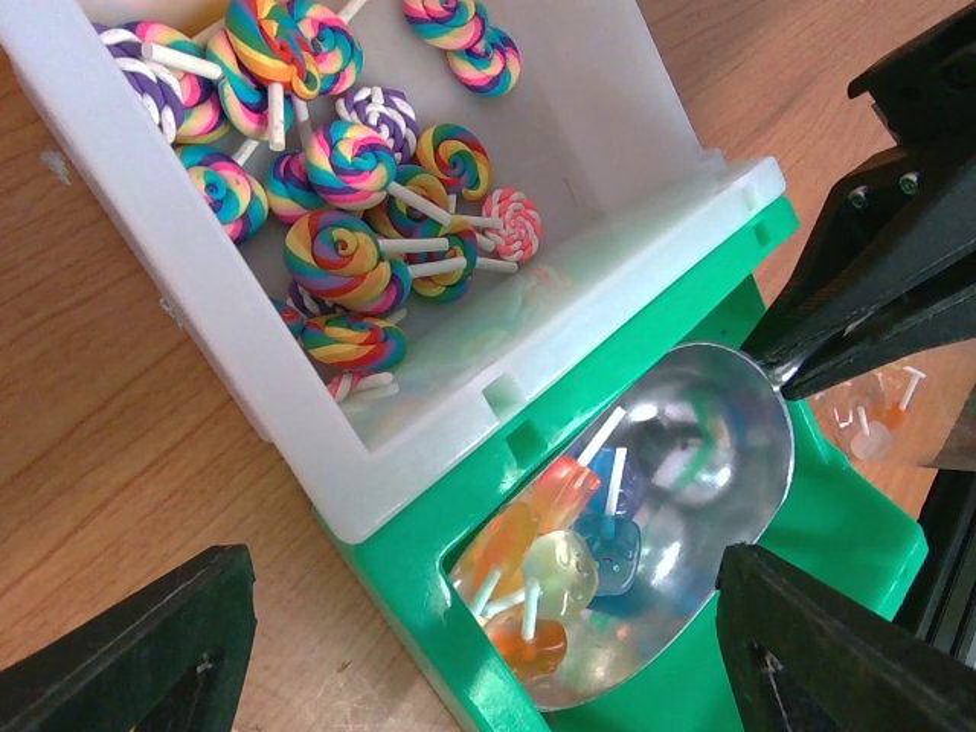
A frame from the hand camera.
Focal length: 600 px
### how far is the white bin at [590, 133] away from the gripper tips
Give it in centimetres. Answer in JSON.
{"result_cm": 16.7}

